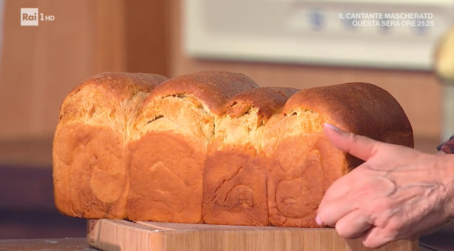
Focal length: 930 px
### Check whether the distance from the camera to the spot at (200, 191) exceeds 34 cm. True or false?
True

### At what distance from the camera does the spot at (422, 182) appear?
65.7 cm

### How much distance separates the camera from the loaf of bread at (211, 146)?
77.9 cm

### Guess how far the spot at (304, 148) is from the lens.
73.8 cm

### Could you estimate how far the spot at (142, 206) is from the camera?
79.8 cm

